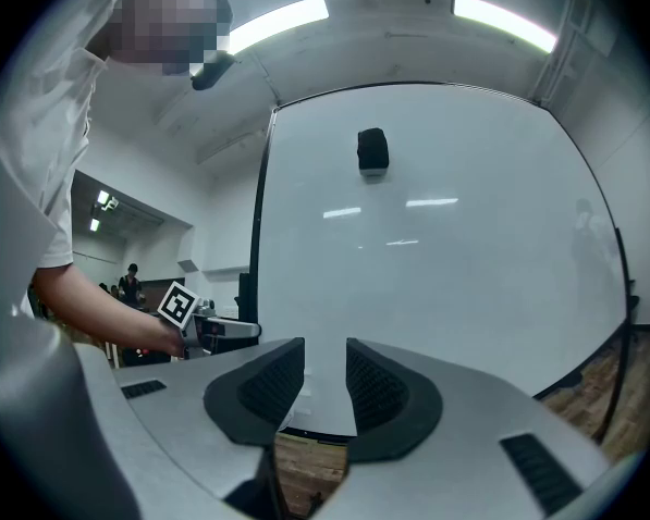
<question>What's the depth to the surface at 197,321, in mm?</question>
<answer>230 millimeters</answer>
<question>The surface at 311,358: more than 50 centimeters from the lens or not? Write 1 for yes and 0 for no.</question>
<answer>0</answer>
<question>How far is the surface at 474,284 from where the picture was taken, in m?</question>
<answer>0.205 meters</answer>
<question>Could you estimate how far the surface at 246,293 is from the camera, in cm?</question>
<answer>29.5 centimeters</answer>
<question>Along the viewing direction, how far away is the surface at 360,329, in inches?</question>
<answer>9.2 inches</answer>
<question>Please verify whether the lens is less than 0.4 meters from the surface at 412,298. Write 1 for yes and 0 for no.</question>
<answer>1</answer>
